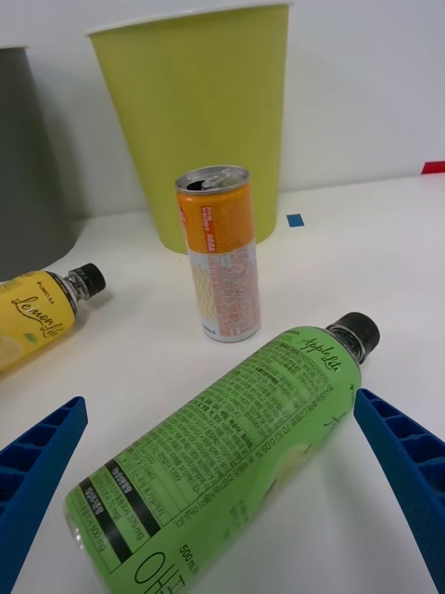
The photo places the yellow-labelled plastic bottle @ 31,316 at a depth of 299 millimetres.
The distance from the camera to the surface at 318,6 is 434 millimetres.
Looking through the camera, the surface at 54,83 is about 468 millimetres away.
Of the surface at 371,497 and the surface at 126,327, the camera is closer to the surface at 371,497.
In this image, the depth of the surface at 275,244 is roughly 437 millimetres.
